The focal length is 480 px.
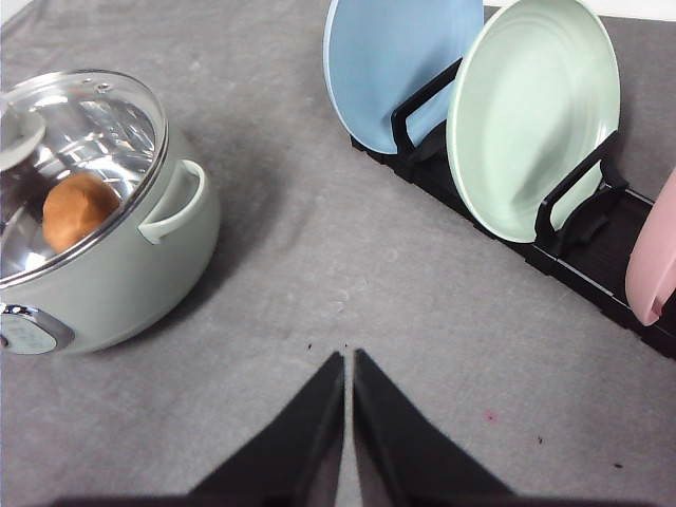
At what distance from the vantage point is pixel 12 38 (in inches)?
31.88

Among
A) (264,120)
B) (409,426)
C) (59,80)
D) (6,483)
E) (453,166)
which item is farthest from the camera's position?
(264,120)

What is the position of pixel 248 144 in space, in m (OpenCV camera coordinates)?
(-0.120, -0.131, 0.580)

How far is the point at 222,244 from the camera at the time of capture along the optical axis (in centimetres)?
50.2

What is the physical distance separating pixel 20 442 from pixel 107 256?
20.0cm

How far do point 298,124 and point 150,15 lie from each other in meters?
0.397

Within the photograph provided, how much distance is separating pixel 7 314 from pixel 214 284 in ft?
0.559

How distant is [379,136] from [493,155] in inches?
5.10

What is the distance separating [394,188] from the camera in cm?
51.0

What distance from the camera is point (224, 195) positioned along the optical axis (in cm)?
53.9

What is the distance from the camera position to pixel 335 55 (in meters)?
0.420

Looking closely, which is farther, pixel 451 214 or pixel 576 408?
pixel 451 214

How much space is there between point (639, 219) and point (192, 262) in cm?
40.9

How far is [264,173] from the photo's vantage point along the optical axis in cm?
54.9

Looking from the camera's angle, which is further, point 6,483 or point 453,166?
point 6,483

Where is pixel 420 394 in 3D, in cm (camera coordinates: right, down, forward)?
(6.0, 11.5, 38.8)

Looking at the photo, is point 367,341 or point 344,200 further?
point 344,200

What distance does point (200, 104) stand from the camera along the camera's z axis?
2.086ft

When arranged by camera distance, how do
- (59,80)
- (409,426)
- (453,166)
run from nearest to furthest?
1. (409,426)
2. (453,166)
3. (59,80)

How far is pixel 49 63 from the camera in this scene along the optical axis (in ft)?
2.444

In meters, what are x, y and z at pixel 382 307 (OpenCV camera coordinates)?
(0.033, 0.051, 0.435)

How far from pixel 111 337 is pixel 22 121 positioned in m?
0.186

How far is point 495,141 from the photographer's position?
40.8cm
